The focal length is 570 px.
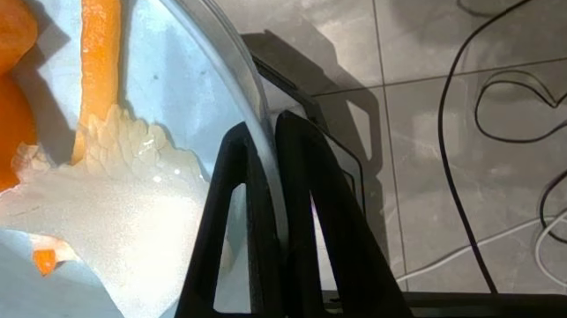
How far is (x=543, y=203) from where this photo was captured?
1.146m

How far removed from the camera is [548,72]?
1.054 meters

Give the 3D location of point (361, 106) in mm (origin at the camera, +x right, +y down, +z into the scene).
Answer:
(144, -101, 1104)

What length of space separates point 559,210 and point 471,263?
7.65 inches

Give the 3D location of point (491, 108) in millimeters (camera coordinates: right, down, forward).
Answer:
(376, -92, 1086)

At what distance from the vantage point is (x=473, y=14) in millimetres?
1025

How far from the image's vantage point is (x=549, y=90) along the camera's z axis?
1.065 meters

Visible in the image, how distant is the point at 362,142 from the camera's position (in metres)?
1.126

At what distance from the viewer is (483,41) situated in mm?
1043

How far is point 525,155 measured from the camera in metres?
1.113

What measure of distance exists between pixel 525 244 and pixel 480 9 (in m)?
0.477

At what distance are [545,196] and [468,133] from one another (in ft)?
0.646

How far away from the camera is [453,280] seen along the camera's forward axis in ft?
3.961

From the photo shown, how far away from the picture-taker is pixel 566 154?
1.107 meters

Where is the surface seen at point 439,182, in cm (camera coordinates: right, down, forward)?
(29.9, 4.6, 114.8)
